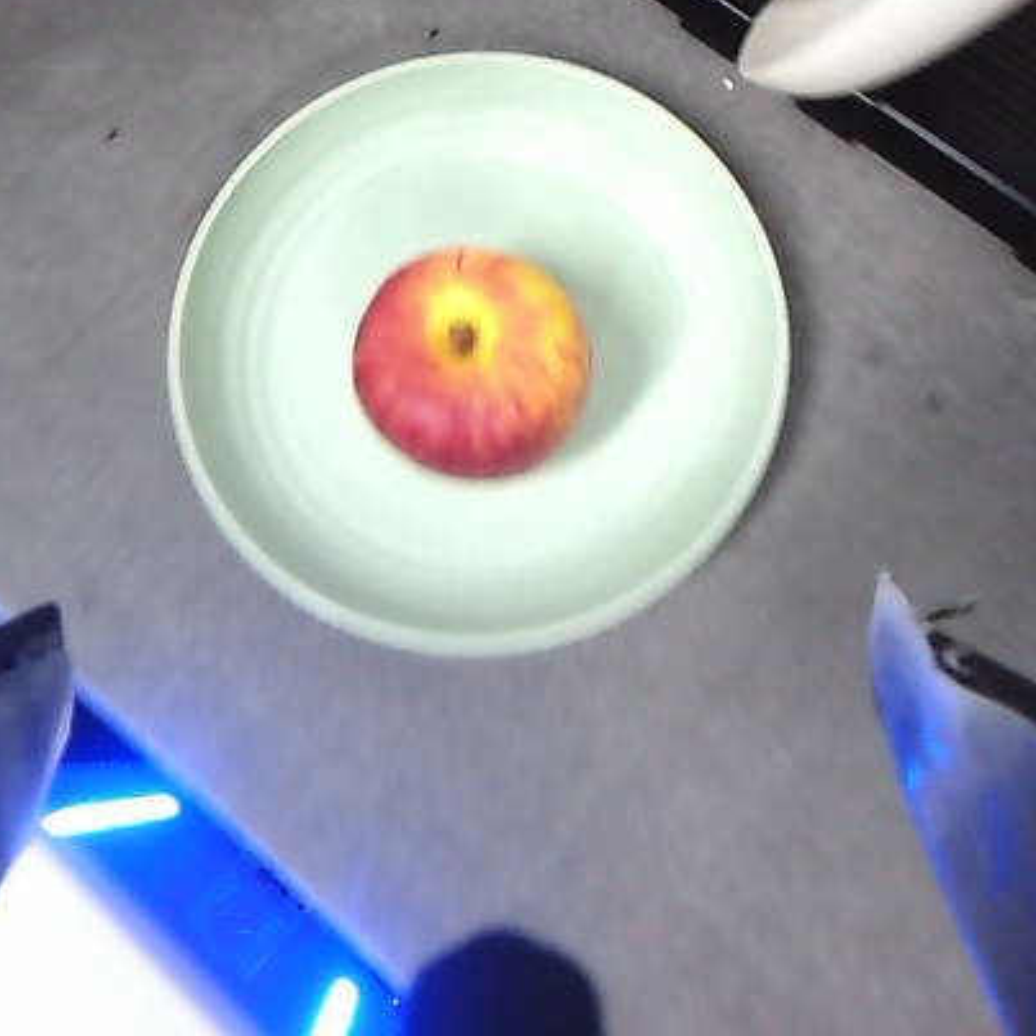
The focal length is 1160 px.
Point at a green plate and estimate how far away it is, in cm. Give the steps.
Location: (528, 155)
Endpoints: (168, 354), (787, 354)
Apparent size = 787 − 168 = 619 px
Actual size ≈ 19.8 cm
Distance = focal length × actual size / apparent size = 1160 × 19.8 / 619 = 37.1 cm
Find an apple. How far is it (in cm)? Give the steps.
Location: (471, 343)
Endpoints: (360, 324), (582, 398)
Apparent size = √((582 − 360)² + (398 − 324)²) = 234 px
Actual size ≈ 6.7 cm
Distance = focal length × actual size / apparent size = 1160 × 6.7 / 234 = 33.2 cm
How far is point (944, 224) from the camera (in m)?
0.39
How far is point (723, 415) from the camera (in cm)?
37.3
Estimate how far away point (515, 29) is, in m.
0.41
